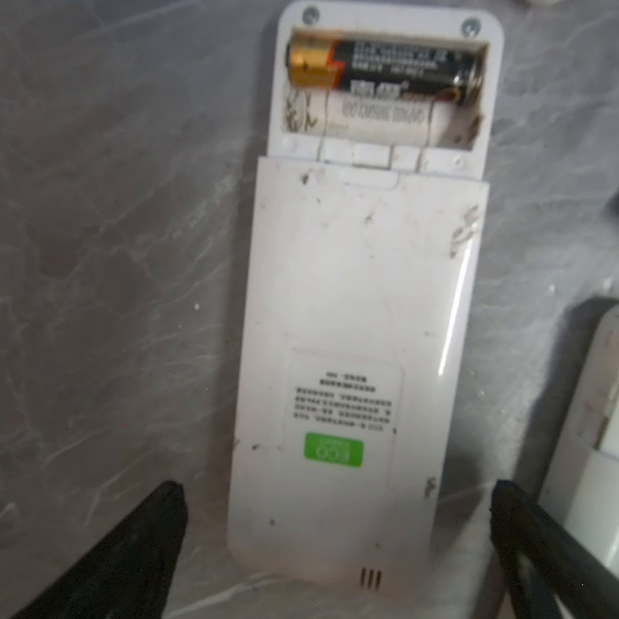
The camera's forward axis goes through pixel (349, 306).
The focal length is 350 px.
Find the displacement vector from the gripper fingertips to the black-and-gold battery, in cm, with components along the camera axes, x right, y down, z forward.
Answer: (1.0, -10.2, -1.3)
